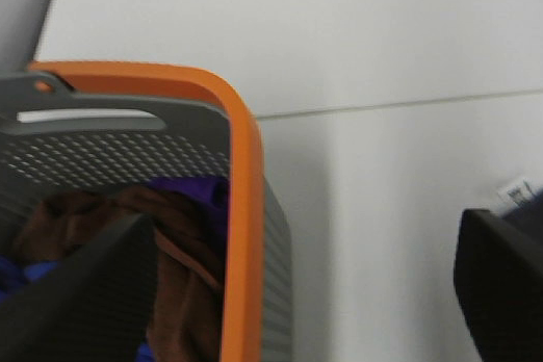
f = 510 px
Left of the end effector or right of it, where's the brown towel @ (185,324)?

Easy: left.

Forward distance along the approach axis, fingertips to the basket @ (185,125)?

I'd say 18.9 centimetres.

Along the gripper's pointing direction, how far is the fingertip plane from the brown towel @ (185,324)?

Around 14.3 centimetres to go.

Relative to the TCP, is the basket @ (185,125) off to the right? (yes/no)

no

